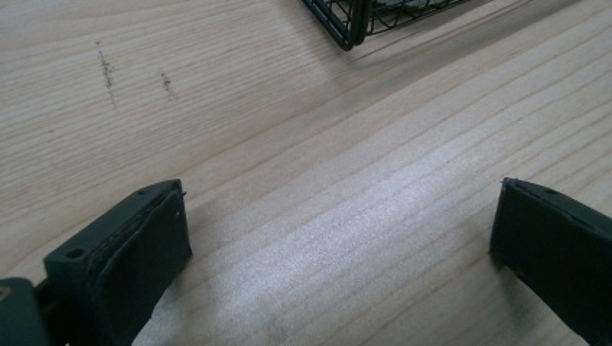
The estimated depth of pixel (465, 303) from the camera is 9.1 centimetres.
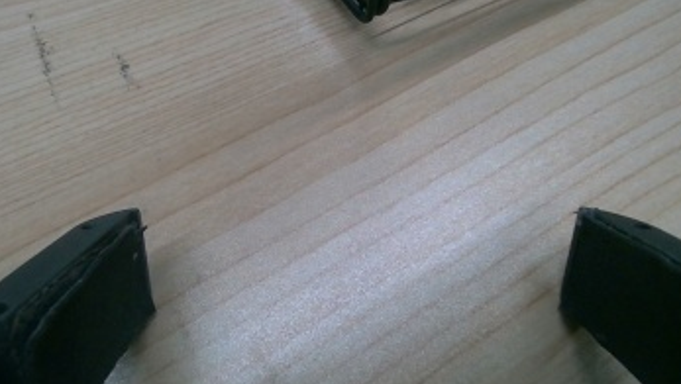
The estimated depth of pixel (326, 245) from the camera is 10.4 centimetres.
